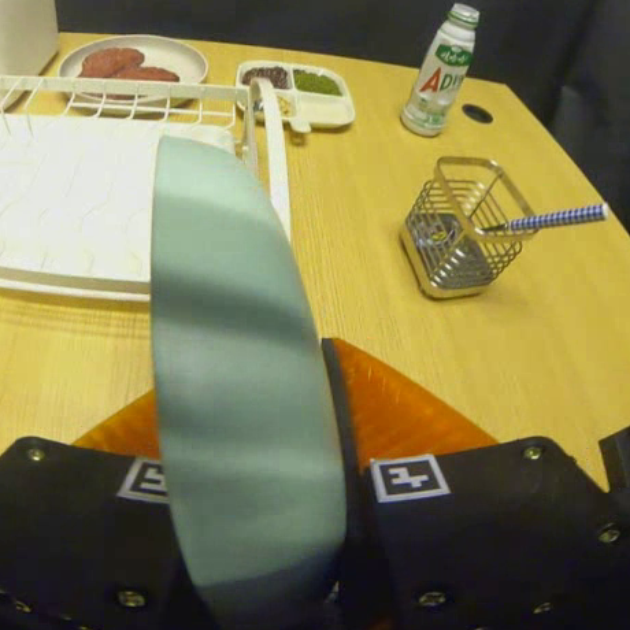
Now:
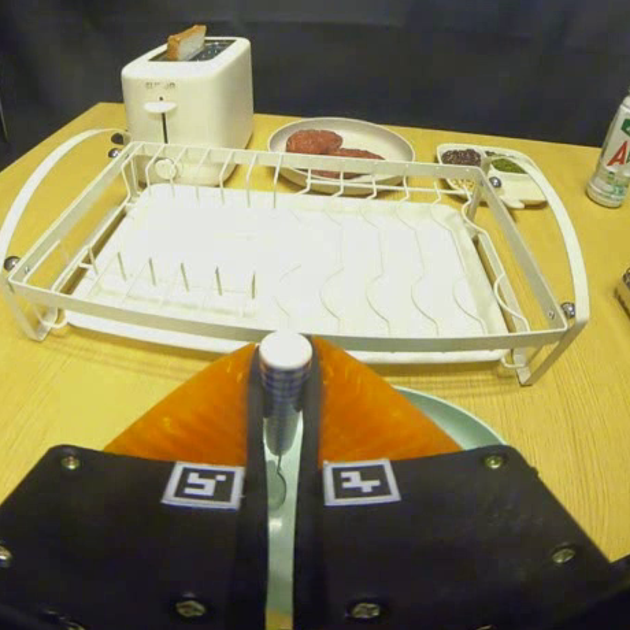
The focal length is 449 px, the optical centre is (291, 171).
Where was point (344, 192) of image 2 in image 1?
[128, 114]
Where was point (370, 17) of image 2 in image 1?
out of view
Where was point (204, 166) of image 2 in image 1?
out of view
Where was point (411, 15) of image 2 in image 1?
out of view
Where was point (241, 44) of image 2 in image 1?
out of view
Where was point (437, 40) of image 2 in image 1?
out of view
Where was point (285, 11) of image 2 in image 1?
out of view
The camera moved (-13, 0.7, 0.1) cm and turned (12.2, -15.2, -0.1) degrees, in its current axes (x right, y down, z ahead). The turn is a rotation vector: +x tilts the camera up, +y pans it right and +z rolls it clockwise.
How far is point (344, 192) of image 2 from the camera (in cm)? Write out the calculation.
In image 1: (128, 114)
Lens distortion: too large to triangulate
Estimated depth: about 53.3 cm
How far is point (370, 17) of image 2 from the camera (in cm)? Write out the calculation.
In image 1: out of view, so can't triangulate
Estimated depth: about 79.5 cm
